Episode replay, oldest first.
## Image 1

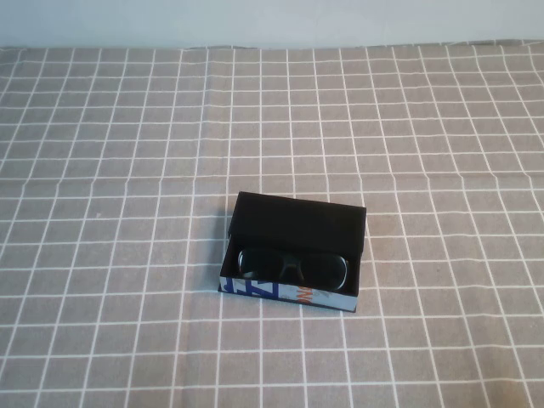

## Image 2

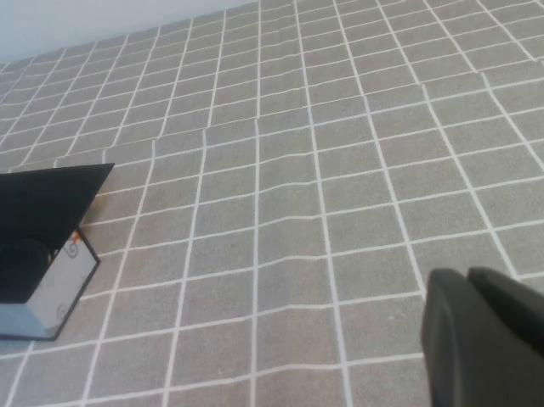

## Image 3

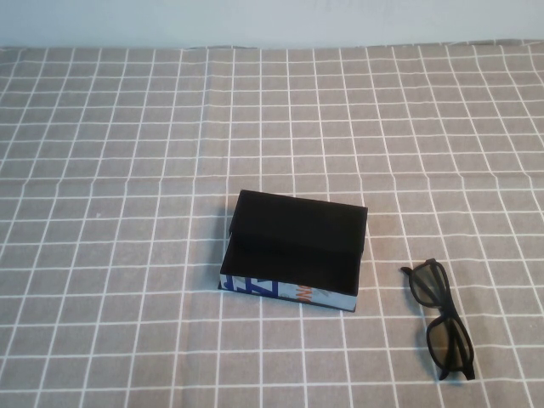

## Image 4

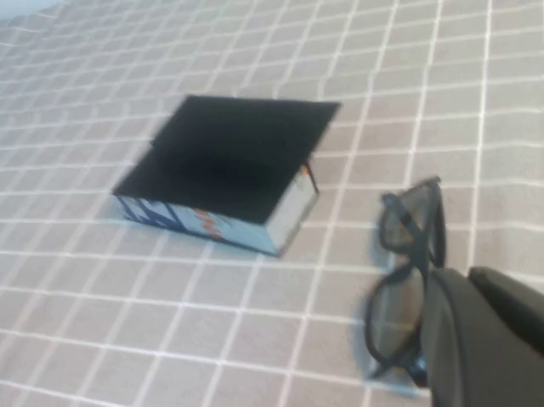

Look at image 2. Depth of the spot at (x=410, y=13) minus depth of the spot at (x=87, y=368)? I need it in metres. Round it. Looks like 0.30 metres.
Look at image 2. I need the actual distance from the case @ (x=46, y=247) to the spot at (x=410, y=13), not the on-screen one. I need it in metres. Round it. About 0.48 metres.
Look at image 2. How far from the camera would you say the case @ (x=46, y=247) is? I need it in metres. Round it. The case @ (x=46, y=247) sits about 0.34 metres away.
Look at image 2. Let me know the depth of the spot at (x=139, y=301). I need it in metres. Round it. The depth is 0.33 metres.
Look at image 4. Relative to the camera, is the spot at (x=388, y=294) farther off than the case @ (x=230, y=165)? no
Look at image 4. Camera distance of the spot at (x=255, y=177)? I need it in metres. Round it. I'd say 0.39 metres.
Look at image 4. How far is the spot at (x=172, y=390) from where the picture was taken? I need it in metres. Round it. It's about 0.33 metres away.
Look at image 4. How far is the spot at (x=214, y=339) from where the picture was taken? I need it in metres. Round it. Depth: 0.35 metres.
